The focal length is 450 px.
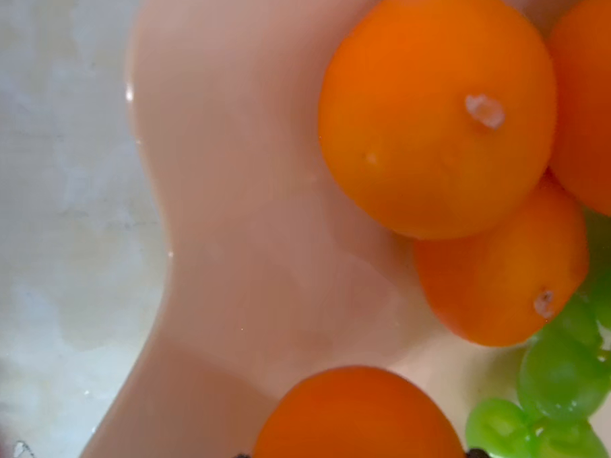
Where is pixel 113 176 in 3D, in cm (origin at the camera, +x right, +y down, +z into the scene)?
(-6.2, -1.6, 15.9)

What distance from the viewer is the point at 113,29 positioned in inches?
5.98

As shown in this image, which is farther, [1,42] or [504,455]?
[1,42]

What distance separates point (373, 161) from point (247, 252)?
3.9cm

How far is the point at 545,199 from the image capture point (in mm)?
94

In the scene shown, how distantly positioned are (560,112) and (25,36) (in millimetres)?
163

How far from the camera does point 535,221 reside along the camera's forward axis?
0.310 feet

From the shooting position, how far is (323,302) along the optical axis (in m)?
0.121

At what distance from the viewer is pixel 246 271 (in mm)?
109

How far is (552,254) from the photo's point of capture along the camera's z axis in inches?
3.77

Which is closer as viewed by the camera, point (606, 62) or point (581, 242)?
point (606, 62)

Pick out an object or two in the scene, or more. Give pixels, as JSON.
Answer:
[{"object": "peach-pink fruit bowl", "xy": [232, 184]}]

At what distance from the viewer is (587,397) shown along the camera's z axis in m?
0.100

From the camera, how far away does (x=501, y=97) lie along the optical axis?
0.241 ft

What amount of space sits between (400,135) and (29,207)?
0.140m

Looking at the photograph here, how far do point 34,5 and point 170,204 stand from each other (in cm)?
10.7

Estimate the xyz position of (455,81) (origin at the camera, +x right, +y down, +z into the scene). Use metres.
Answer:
(0.026, -0.023, 0.074)

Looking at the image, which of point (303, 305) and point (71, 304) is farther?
point (71, 304)
